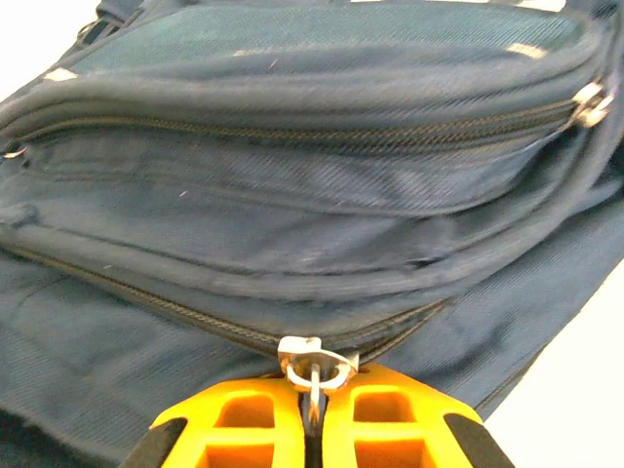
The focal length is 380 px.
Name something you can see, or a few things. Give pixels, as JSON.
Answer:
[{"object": "long zipper", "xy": [146, 301]}]

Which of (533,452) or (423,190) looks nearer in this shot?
(423,190)

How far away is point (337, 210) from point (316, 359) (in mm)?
30

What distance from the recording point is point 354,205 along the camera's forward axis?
7.8 centimetres

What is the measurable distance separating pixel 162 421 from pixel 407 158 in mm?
66

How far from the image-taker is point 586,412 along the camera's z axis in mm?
216

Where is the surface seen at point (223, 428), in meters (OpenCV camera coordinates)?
(-0.013, 0.031, 0.060)

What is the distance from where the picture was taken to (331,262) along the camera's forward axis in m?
0.08

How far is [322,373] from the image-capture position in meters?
0.08

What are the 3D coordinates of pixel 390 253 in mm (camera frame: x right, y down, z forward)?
(17, 5, 77)

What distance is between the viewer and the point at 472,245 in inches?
3.14

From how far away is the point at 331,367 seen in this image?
0.07 meters

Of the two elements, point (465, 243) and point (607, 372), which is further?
point (607, 372)

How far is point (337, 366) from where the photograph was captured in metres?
0.07

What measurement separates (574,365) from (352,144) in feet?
0.77

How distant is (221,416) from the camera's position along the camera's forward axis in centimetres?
6.5
